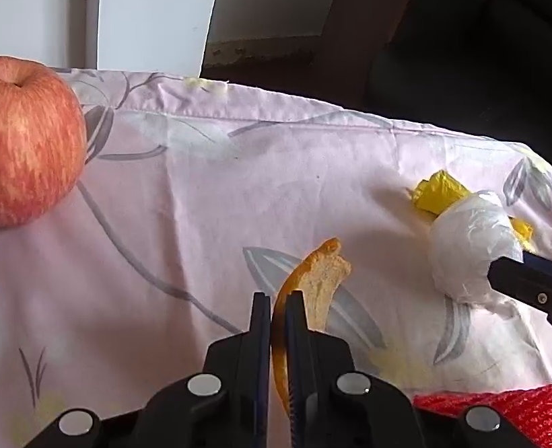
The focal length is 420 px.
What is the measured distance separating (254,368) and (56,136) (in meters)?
0.14

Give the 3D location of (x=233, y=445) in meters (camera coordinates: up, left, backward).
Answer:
(-0.041, 0.008, -0.069)

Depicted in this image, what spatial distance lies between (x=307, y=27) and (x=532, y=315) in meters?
1.40

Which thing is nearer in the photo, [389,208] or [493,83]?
[389,208]

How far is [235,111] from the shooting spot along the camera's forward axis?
269 millimetres

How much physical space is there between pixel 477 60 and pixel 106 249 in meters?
1.08

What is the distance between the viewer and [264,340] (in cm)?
10.1

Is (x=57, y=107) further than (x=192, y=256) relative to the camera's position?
No

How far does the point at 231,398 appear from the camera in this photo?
8.0cm

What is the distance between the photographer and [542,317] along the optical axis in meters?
0.23

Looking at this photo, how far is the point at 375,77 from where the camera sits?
839 millimetres

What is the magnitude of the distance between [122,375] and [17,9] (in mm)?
848

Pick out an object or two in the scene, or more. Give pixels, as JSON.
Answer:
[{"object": "thin peel", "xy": [313, 283]}]

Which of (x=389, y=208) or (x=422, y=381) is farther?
(x=389, y=208)

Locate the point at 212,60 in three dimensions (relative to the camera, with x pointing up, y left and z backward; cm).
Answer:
(50.9, 20.1, -121.9)

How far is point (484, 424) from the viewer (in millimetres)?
65

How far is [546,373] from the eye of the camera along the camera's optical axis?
0.673 ft

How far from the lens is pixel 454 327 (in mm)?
215
